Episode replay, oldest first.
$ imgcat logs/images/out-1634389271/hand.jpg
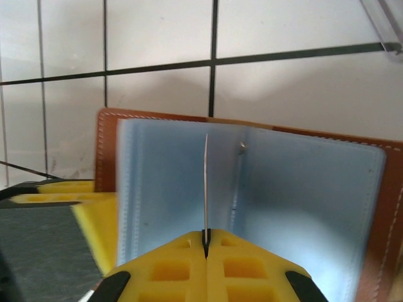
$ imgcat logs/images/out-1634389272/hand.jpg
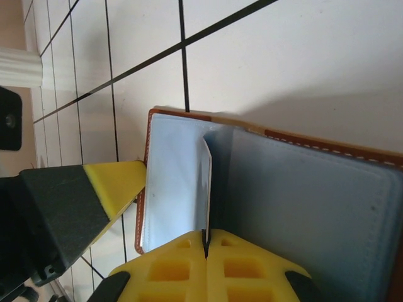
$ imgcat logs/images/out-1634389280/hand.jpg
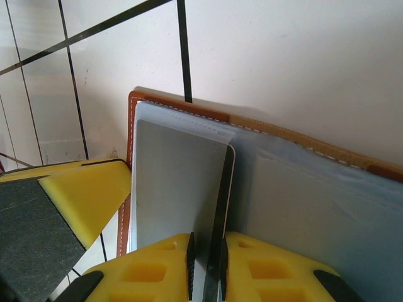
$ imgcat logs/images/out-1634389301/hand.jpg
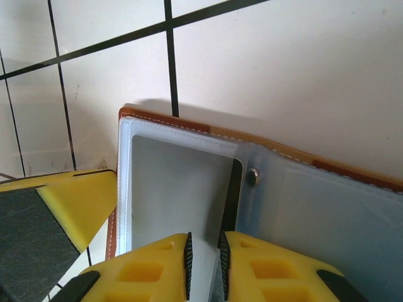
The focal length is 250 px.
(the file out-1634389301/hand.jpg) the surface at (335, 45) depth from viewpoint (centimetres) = 7.2
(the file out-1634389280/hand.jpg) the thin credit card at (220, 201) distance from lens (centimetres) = 8.9
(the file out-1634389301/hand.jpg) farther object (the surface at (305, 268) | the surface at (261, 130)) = surface at (261, 130)
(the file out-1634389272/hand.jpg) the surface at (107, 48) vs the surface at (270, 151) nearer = surface at (270, 151)
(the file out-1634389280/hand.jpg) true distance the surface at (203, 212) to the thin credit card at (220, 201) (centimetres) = 1.0
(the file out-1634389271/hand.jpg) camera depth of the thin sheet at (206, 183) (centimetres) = 11.6
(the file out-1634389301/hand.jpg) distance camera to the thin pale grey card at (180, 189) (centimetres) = 10.8
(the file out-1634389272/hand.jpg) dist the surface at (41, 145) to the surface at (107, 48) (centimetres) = 34.6
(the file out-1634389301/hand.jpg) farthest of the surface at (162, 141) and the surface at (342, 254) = surface at (162, 141)
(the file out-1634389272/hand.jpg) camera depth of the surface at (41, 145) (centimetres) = 47.0
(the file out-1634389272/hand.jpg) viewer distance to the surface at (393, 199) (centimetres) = 6.7
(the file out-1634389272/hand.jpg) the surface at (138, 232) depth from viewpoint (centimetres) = 18.4
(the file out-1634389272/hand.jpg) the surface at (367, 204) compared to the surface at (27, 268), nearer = surface at (367, 204)
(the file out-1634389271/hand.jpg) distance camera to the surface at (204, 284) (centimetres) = 5.8
